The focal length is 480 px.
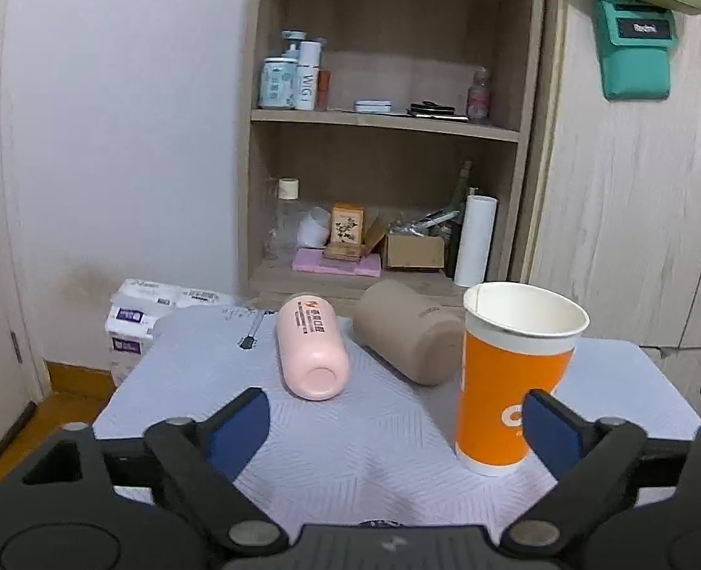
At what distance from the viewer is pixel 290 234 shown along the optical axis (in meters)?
1.01

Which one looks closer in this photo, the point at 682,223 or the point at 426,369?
the point at 426,369

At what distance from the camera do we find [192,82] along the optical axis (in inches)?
42.56

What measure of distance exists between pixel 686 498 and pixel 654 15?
80.6 centimetres

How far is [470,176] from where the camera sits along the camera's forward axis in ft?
3.40

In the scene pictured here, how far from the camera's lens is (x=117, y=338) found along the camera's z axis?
99.3 cm

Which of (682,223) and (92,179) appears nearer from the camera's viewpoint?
(682,223)

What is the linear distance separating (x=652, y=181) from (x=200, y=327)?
75.8cm

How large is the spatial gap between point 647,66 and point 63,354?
1.76 m

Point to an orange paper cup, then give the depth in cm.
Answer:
(513, 382), 30.2 cm

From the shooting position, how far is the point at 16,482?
6.4cm

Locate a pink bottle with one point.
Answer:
[312, 347]

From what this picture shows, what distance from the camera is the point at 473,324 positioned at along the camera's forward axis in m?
0.31

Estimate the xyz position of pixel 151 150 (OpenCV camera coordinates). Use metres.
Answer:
(-0.531, -0.352, 1.152)

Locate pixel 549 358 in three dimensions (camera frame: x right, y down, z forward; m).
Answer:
(0.131, 0.049, 0.293)

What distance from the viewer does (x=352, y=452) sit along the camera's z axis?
1.197 feet

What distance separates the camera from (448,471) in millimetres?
348

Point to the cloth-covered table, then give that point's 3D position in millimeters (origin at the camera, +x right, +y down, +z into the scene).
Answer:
[385,465], at (26, 140, 353)

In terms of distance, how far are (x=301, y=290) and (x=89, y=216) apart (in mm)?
781

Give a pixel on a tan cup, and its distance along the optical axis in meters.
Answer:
(411,331), 0.439 meters
